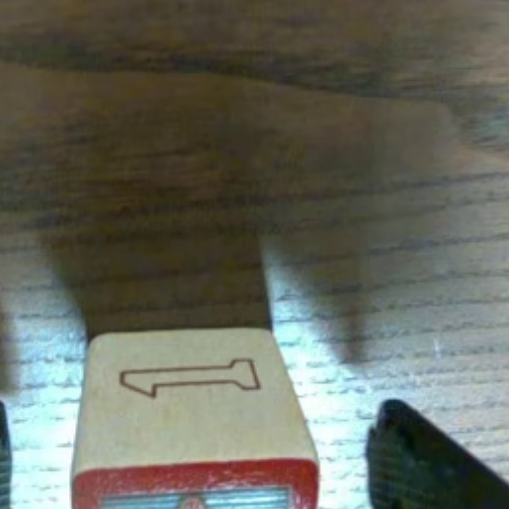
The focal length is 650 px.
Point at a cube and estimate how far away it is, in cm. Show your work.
Position in the image: (193, 456)
Opposite edges: (76, 448), (313, 448)
Size in pixels = 313 − 76 = 237 px
Real size ≈ 2.8 cm
Distance = focal length × real size ÷ size in pixels = 650 × 2.8 ÷ 237 = 7.7 cm
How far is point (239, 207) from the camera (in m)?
0.095
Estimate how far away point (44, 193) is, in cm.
9.2
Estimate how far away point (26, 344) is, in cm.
10.0
